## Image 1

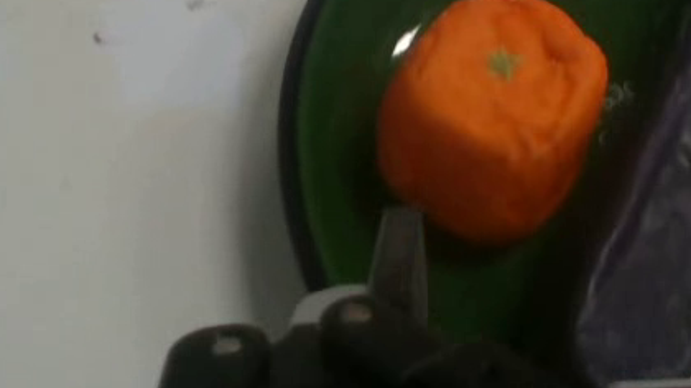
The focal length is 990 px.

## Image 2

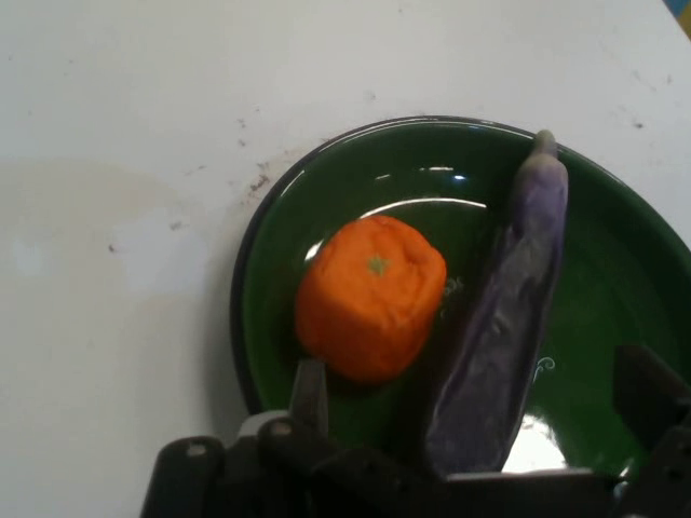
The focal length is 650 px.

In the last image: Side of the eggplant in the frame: right.
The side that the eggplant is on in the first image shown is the right.
